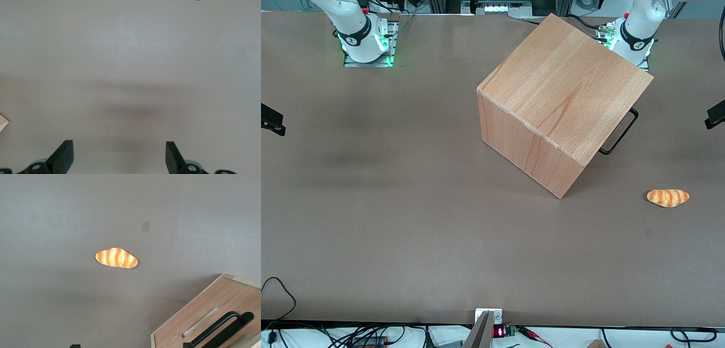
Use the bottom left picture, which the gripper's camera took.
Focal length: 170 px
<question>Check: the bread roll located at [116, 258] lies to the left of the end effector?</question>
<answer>yes</answer>
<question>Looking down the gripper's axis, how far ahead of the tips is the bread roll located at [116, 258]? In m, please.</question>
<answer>around 0.404 metres</answer>
